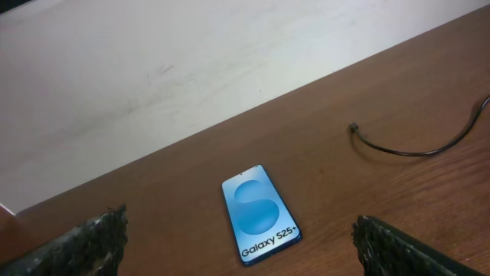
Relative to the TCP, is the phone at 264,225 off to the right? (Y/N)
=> Y
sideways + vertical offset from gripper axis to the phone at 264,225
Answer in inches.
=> 0.9in to the right / 6.1in down
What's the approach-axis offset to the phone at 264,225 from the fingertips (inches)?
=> approximately 6.1in
